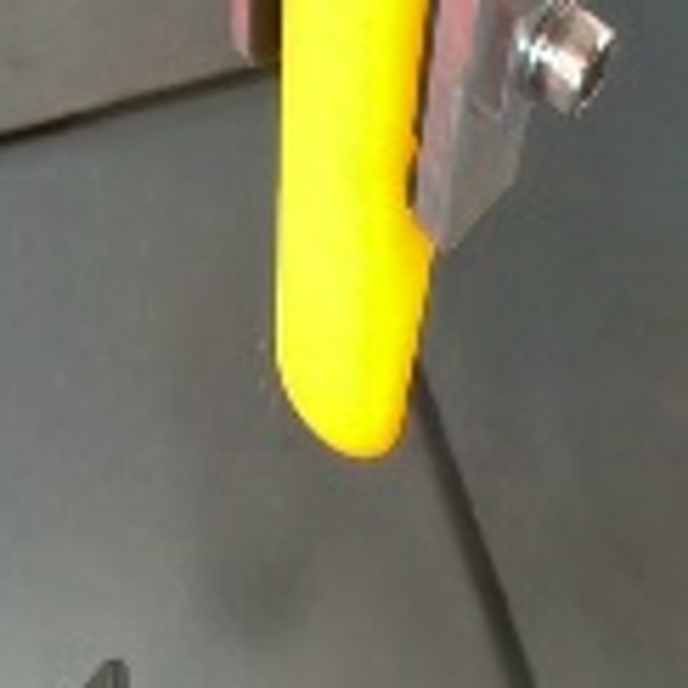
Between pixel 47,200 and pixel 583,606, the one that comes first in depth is pixel 583,606.
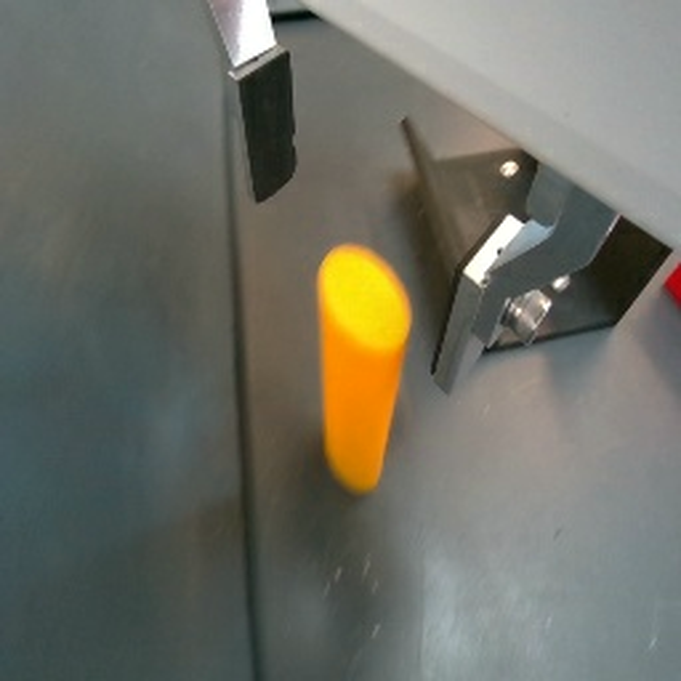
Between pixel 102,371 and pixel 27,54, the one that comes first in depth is pixel 102,371.
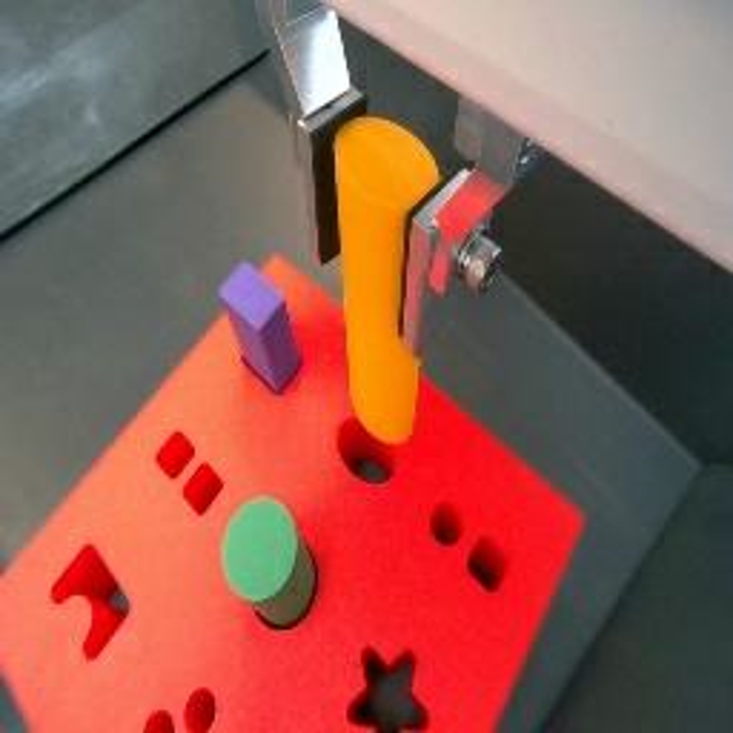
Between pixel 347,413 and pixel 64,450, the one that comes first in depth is pixel 347,413.
